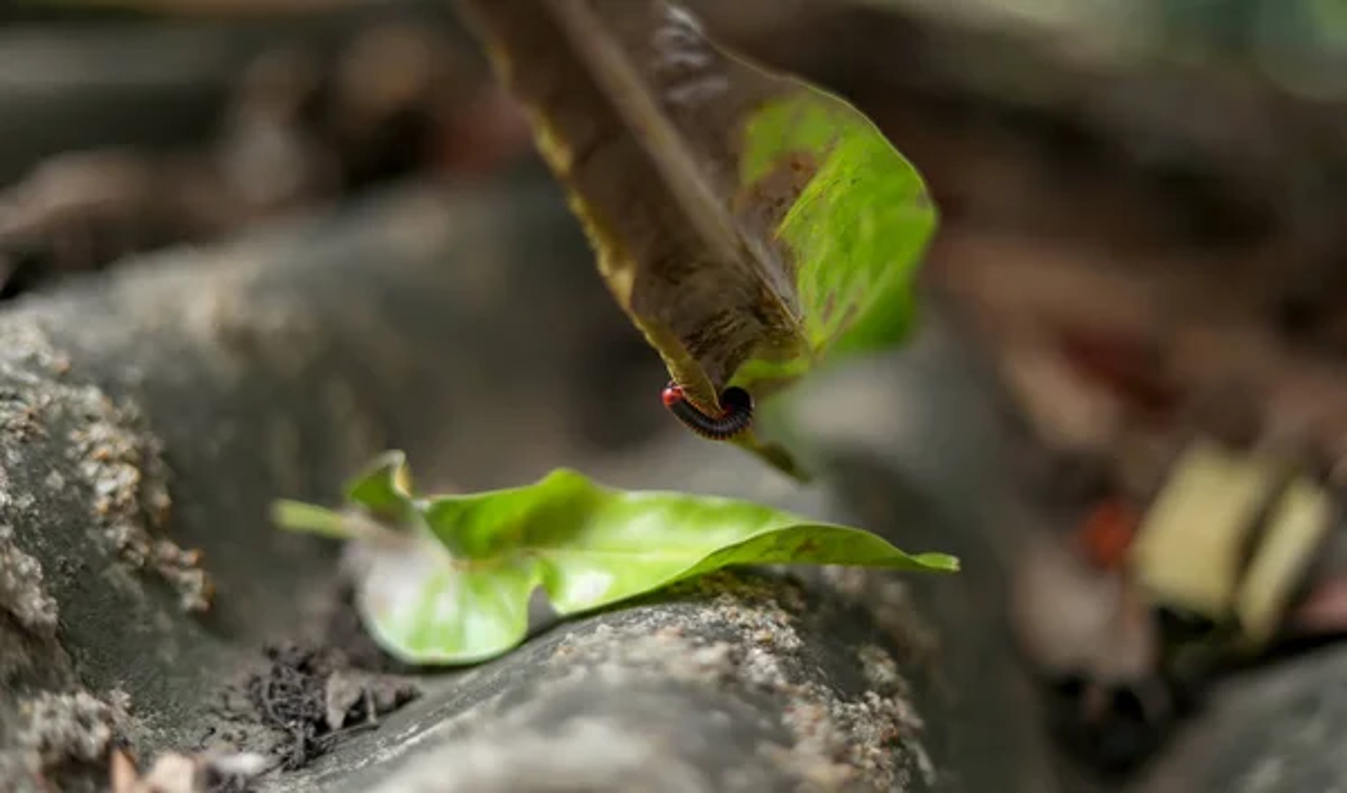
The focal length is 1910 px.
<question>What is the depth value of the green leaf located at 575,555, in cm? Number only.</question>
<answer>27.4</answer>
